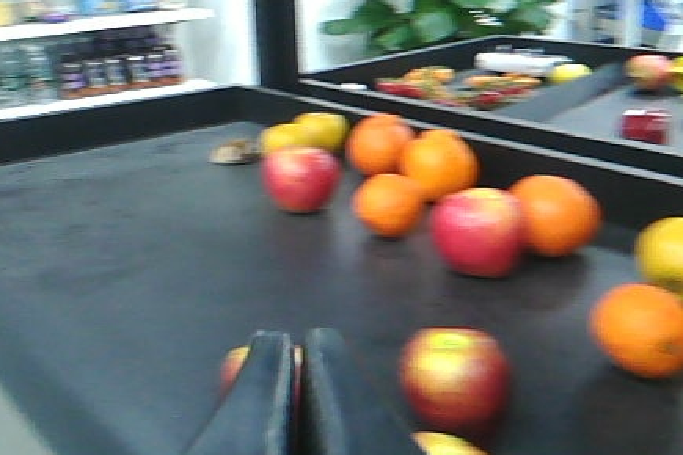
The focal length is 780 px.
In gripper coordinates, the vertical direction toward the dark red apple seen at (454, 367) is down.
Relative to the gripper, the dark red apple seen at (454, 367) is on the right.
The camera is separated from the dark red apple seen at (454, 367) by 20.8 inches.
